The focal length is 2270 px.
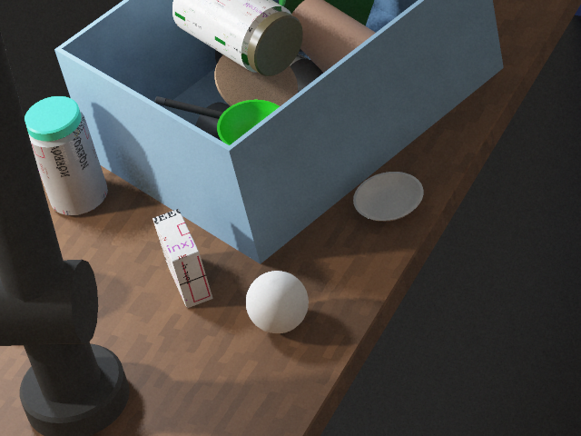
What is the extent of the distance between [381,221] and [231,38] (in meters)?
0.27

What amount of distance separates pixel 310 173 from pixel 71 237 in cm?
29.8

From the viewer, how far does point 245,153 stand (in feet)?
7.91

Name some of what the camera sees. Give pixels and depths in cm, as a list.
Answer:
- bowl [388, 196]: 254.0 cm
- box [182, 258]: 242.9 cm

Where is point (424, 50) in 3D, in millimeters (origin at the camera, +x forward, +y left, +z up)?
(2552, -151, 189)

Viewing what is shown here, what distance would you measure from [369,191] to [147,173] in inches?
10.12

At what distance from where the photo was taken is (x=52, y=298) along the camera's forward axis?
225.5cm

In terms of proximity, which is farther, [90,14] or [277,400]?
[90,14]

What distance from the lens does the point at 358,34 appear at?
2.57m

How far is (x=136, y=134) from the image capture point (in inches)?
100.27

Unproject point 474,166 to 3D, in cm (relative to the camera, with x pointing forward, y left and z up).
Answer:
(257.2, -20.9, 5.8)

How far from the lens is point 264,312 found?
2.38m

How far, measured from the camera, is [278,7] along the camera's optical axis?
8.310ft

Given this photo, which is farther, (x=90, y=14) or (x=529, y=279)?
(x=90, y=14)

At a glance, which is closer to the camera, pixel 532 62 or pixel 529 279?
pixel 532 62

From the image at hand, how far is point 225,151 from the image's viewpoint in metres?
2.40

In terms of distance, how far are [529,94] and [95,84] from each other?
5.457ft

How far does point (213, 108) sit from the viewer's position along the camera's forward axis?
2.60m
